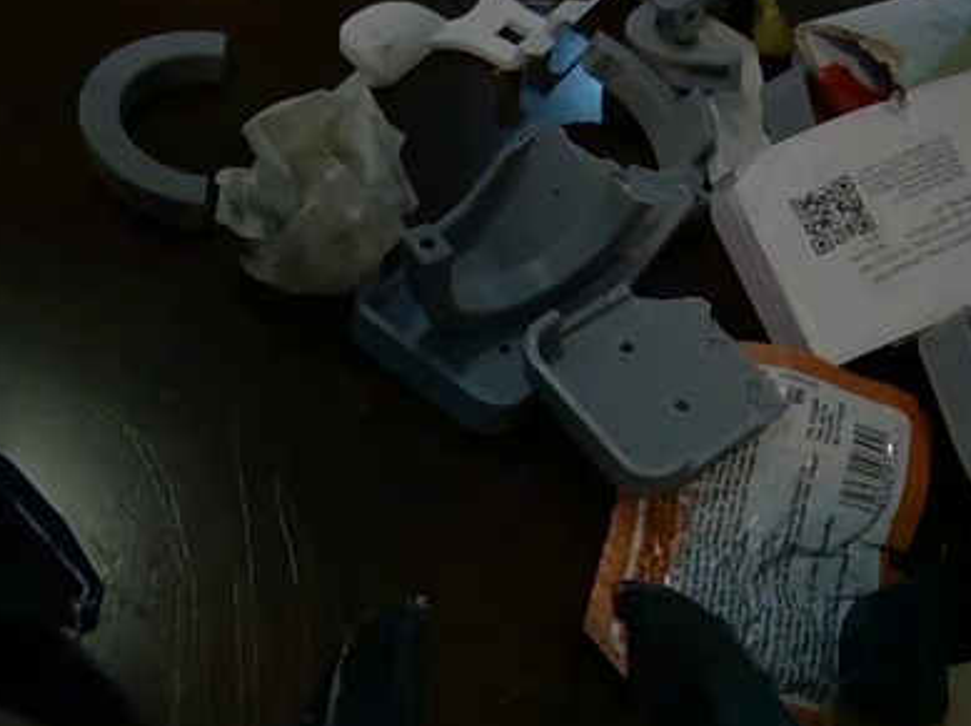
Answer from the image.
Q: gripper aperture needed for the white tissue near (x=320, y=203) in mm? Answer in JSON.
A: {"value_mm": 40}
